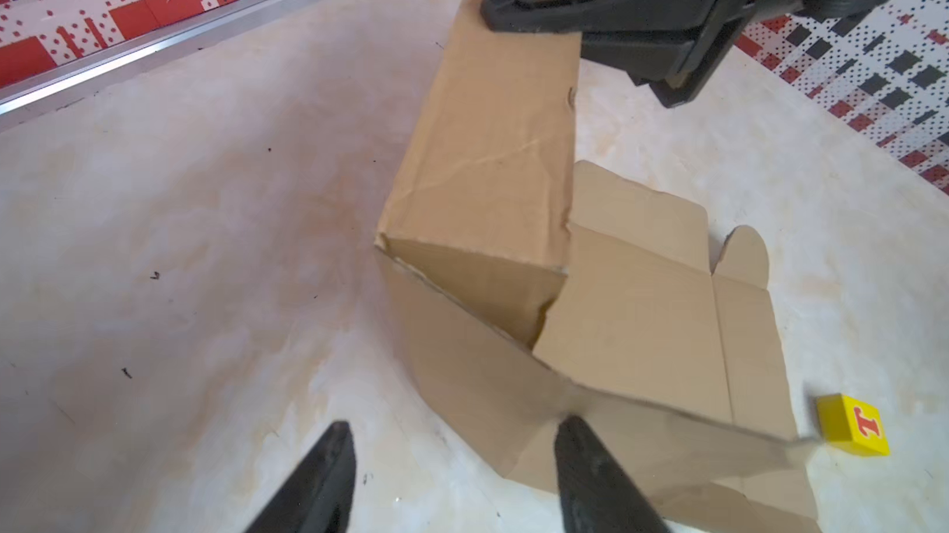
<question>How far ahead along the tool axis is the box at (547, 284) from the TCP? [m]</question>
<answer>0.023 m</answer>
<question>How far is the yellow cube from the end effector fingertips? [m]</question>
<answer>0.322 m</answer>
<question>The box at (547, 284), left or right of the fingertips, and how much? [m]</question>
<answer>0.025 m to the right</answer>
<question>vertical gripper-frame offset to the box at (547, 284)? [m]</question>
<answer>0.027 m up</answer>
